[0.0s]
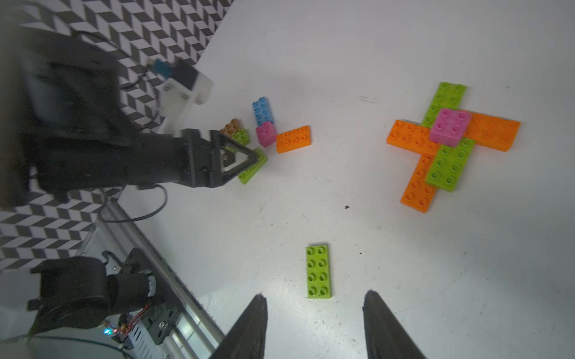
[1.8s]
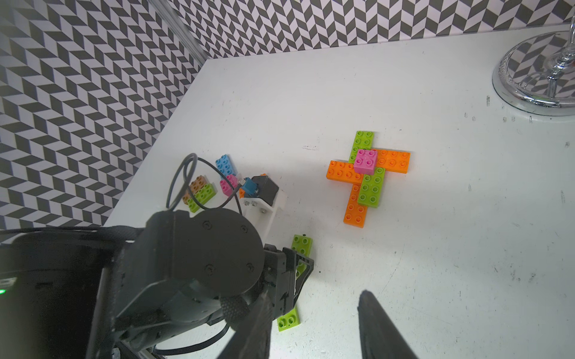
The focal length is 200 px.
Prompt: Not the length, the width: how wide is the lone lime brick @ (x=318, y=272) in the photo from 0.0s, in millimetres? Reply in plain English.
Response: Side to side, the width of the lone lime brick @ (x=318, y=272) in the photo from 0.0s is about 31 millimeters.

